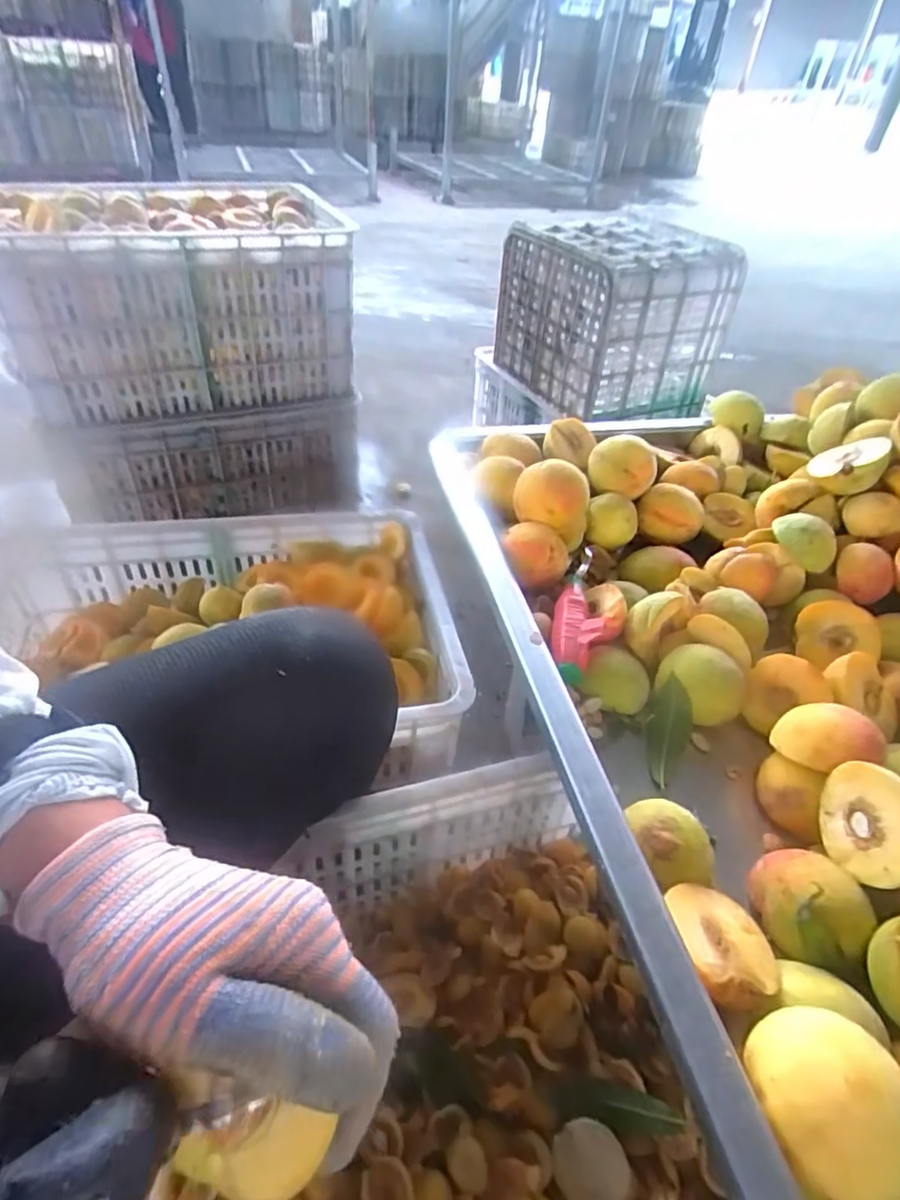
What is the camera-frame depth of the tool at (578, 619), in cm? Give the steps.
Opposite edges: (589, 547), (568, 686)
Real span across the view ≈ 10.8 cm
Apparent span = √((589 - 568)² + (686 - 547)²) = 141 px
Focal length ≈ 620 px
Depth = focal length · real span / apparent span = 620 · 10.8 / 141 = 47.5 cm
